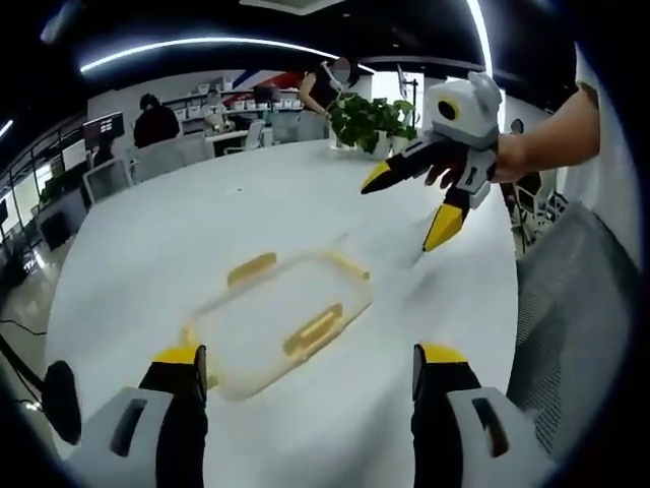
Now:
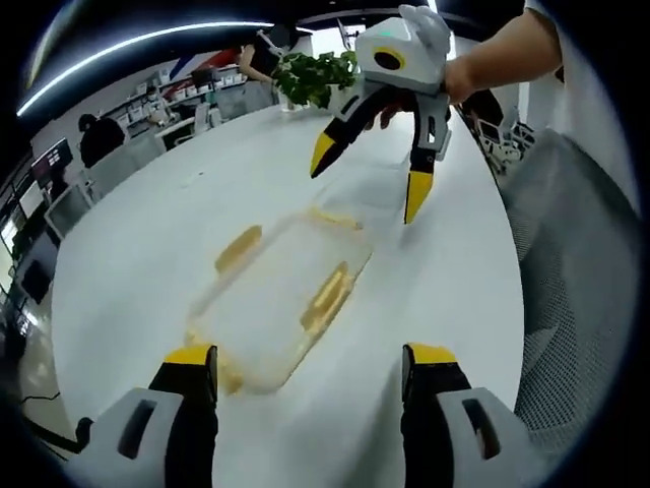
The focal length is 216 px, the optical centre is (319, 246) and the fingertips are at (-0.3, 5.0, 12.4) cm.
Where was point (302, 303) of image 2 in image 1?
[290, 330]
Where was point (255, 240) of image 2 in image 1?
[268, 265]
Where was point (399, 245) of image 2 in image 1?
[401, 300]
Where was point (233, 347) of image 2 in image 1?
[218, 352]
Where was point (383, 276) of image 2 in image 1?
[377, 323]
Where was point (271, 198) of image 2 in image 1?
[295, 231]
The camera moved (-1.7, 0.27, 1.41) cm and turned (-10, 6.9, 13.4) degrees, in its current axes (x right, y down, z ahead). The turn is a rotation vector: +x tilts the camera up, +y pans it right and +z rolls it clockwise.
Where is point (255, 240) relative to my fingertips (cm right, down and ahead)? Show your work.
Match in image 1: (268, 265)
Lens distortion: small
Without the rotation = (268, 265) rotated by (10, -6.9, -13.4) degrees = (242, 242)
Disparity in x = 242 - 255 = -13 px
Pixels from centre = 242 - 319 = -77 px
Depth = (focal length × move right - pixels from centre × move ahead) / disparity = (216 × (-1.7) - (-77) × 1.41) / (-13) = (-367.2 - (-108.57)) / (-13) = -258.63 / (-13) = 19.9 cm
Right of the camera = (x - centre x) × depth / focal length = (255 - 319) × 19.9 / 216 = -5.9 cm
Down from the camera = (y - centre y) × depth / focal length = (240 - 246) × 19.9 / 216 = -0.6 cm
Offset = (right, down, depth) - fingertips = (-5.9, -0.6, 19.9) - (-0.3, 5.0, 12.4) = (-5.6, -5.6, 7.5) cm
Would the fingertips close on that exact spot? no
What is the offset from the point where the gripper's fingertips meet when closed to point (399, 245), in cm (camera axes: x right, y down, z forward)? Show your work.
Match in image 1: (401, 300)
Lens distortion: too large to triangulate
Depth ≈ 21.0 cm
Right of the camera ≈ 8.2 cm
Down from the camera ≈ -0.1 cm
Offset = (right, down, depth) - fingertips = (8.2, -0.1, 21.0) - (-0.3, 5.0, 12.4) = (8.5, -5.1, 8.6) cm
Would the fingertips close on that exact spot? no
